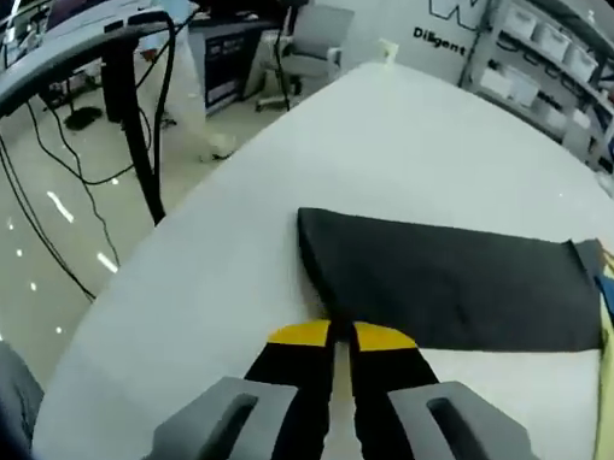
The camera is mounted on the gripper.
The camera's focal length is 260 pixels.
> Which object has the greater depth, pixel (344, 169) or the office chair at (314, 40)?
The office chair at (314, 40)
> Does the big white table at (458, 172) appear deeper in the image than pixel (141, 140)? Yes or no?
No
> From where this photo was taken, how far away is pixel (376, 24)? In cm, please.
Approx. 173.2 cm
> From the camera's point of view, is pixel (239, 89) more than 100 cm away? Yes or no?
Yes
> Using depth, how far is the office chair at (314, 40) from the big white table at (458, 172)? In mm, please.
Approx. 2054 mm
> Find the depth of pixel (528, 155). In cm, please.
Approx. 37.8 cm
